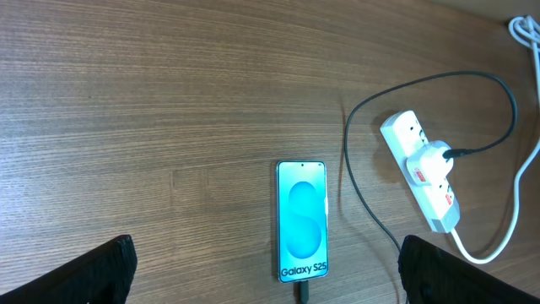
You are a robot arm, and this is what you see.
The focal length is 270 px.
Aligning the TCP with the white adaptor at column 424, row 165 requires a shift to the right.
Along the tool axis, the white adaptor at column 424, row 165 sits beyond the tool tip by 261 mm.
